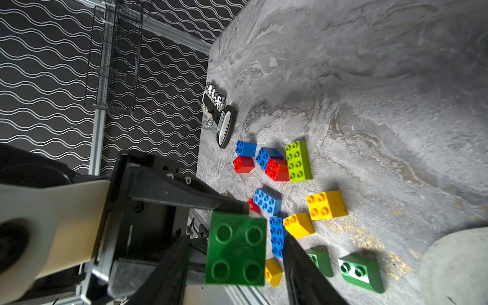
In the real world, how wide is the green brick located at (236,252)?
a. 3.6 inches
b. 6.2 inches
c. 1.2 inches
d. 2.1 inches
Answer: c. 1.2 inches
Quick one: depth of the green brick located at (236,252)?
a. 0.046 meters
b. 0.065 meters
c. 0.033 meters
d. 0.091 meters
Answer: d. 0.091 meters
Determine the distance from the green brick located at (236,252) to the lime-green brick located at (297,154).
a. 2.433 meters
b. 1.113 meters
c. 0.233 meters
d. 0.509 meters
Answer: c. 0.233 meters
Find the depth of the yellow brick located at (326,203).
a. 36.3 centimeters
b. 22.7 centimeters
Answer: b. 22.7 centimeters
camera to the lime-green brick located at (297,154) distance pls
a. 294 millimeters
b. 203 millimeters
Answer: a. 294 millimeters
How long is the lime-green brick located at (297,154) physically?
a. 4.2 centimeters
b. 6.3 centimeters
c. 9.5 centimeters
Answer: b. 6.3 centimeters
